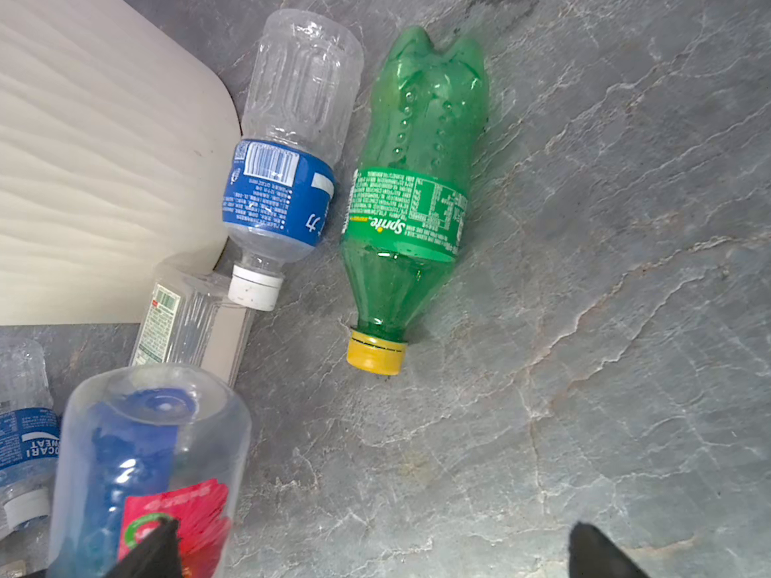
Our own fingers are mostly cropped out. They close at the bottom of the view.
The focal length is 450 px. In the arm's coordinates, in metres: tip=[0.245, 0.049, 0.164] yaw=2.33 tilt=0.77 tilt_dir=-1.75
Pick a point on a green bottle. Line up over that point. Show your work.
Green bottle: at (430, 96)
Spot straight below the gripper: (520, 437)
Gap right in the image: about -0.022 m
Gap up in the image: about 0.152 m
Image right, in the arm's axes = (cos(yaw), sin(yaw)) = (cos(2.33), sin(2.33)) = (-0.688, 0.725)
Image up, in the arm's axes = (-sin(yaw), cos(yaw)) = (-0.725, -0.688)
Move = gap right * image right + gap up * image up = -0.022 * (-0.688, 0.725) + 0.152 * (-0.725, -0.688) = (-0.095, -0.121) m
Target = tip + move = (0.245, 0.049) + (-0.095, -0.121) = (0.150, -0.072) m
Distance to move = sqrt((-0.095)^2 + (-0.121)^2) = 0.154 m
Already lined up (within 0.02 m)? 0.154 >= 0.02, so no
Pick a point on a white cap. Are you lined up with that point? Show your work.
White cap: at (254, 287)
Spot straight below the gripper: (520, 437)
Gap right in the image: about -0.142 m
Gap up in the image: about 0.078 m
Image right, in the arm's axes = (cos(yaw), sin(yaw)) = (cos(2.33), sin(2.33)) = (-0.688, 0.725)
Image up, in the arm's axes = (-sin(yaw), cos(yaw)) = (-0.725, -0.688)
Move = gap right * image right + gap up * image up = -0.142 * (-0.688, 0.725) + 0.078 * (-0.725, -0.688) = (0.041, -0.157) m
Target = tip + move = (0.245, 0.049) + (0.041, -0.157) = (0.286, -0.108) m
Distance to move = sqrt(0.041^2 + (-0.157)^2) = 0.162 m
Lined up (within 0.02 m)? 0.162 >= 0.02, so no
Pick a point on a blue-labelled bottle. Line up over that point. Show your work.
Blue-labelled bottle: at (307, 74)
Spot straight below the gripper: (520, 437)
Gap right in the image: about -0.098 m
Gap up in the image: about 0.188 m
Image right, in the arm's axes = (cos(yaw), sin(yaw)) = (cos(2.33), sin(2.33)) = (-0.688, 0.725)
Image up, in the arm's axes = (-sin(yaw), cos(yaw)) = (-0.725, -0.688)
Move = gap right * image right + gap up * image up = -0.098 * (-0.688, 0.725) + 0.188 * (-0.725, -0.688) = (-0.069, -0.200) m
Target = tip + move = (0.245, 0.049) + (-0.069, -0.200) = (0.176, -0.151) m
Distance to move = sqrt((-0.069)^2 + (-0.200)^2) = 0.212 m
Already lined up (within 0.02 m)? 0.212 >= 0.02, so no
